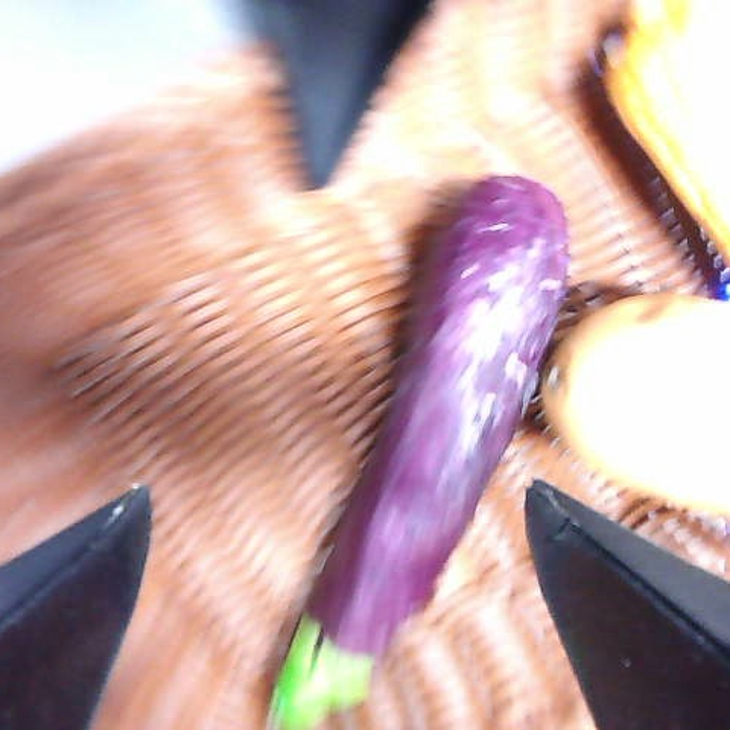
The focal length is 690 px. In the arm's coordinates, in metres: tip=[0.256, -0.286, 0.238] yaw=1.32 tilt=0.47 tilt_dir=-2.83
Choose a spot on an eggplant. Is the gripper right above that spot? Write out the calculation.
Eggplant: at (458, 409)
Going straight down, the gripper lands at: (389, 473)
Offset right in the picture ≈ 0.018 m
Offset up in the picture ≈ 0.017 m
Picture right, in the arm's axes = (cos(yaw), sin(yaw)) = (cos(1.32), sin(1.32)) = (0.248, 0.969)
Picture up, in the arm's axes = (-sin(yaw), cos(yaw)) = (-0.969, 0.248)
Move = offset right · picture right + offset up · picture up = 0.018 · (0.248, 0.969) + 0.017 · (-0.969, 0.248) = (-0.012, 0.022) m
Target = tip + move = (0.256, -0.286) + (-0.012, 0.022) = (0.244, -0.264) m
Length of the move = √((-0.012)² + 0.022²) = 0.025 m
Lined up (within 0.02 m)? 0.025 ≥ 0.02, so no
